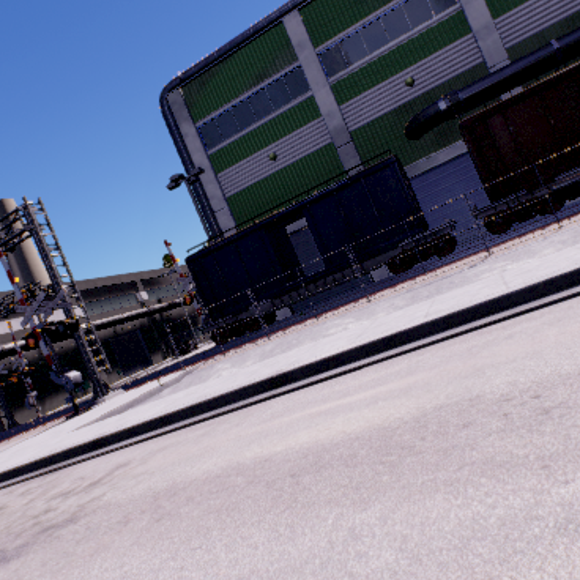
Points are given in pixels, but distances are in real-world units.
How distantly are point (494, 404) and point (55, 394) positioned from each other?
45996mm

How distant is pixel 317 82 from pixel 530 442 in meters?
26.5

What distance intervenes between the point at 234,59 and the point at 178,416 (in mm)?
24641

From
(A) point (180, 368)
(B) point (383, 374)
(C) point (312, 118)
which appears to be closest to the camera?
(B) point (383, 374)

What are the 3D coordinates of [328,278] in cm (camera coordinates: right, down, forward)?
(172, -53, 2289)

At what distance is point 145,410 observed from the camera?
1118cm

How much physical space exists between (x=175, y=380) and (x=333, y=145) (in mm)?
15311

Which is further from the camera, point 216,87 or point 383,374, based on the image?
point 216,87

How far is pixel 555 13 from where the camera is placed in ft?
75.6

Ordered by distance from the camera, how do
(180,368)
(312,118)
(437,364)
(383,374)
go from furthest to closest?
(312,118) → (180,368) → (383,374) → (437,364)

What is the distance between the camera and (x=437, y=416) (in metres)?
4.09

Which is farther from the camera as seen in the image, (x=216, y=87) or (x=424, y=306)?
(x=216, y=87)

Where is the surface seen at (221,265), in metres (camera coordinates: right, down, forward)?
(-3.36, -1.18, 24.45)

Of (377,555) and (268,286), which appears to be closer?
(377,555)

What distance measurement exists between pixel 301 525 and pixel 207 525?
986 mm

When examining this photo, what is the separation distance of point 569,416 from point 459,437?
707mm

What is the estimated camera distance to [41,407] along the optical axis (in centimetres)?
4172

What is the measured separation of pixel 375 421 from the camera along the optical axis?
15.2ft

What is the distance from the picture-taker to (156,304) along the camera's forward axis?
2325 inches

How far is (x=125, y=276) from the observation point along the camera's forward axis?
57.3 metres

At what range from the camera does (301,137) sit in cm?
2758

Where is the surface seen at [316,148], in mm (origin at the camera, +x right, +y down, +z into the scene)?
(1372, -7623, 27406)

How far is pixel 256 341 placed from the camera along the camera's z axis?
20644 millimetres
